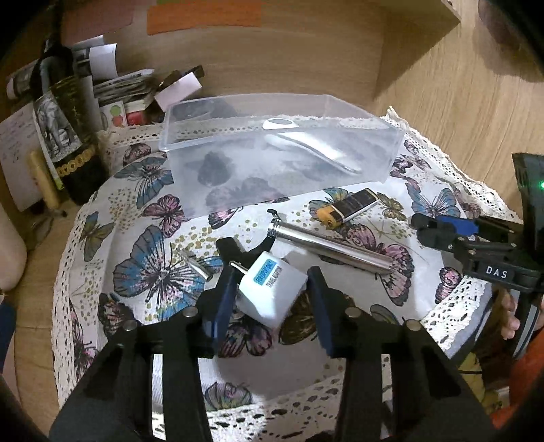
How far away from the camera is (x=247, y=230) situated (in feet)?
0.574

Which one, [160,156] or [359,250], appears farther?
[160,156]

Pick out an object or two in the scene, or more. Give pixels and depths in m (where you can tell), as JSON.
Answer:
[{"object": "black-and-gold lighter", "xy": [350, 205], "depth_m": 0.194}, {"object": "steel tube", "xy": [333, 250], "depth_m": 0.156}, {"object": "white travel adapter", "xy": [272, 292], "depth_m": 0.101}, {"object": "clear plastic box", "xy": [340, 170]}]

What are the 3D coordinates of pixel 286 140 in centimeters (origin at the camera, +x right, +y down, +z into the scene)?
(1.2, -6.3, 15.8)

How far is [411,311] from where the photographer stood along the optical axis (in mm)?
123

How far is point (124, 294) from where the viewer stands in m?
0.118

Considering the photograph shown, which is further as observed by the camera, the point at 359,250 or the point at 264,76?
the point at 264,76

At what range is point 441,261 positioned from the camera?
0.158 metres

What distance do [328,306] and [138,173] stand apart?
248mm

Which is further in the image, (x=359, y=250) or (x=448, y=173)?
(x=448, y=173)

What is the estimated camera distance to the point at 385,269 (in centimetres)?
14.4

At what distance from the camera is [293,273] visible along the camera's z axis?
0.108 m

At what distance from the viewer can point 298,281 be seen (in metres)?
0.107

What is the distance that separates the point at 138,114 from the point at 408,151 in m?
0.488

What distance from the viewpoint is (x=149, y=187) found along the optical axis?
0.662 ft

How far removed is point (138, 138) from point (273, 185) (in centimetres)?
22.0

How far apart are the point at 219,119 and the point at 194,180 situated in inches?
7.04

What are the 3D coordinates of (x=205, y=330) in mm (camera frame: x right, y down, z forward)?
(-26, 43, 70)
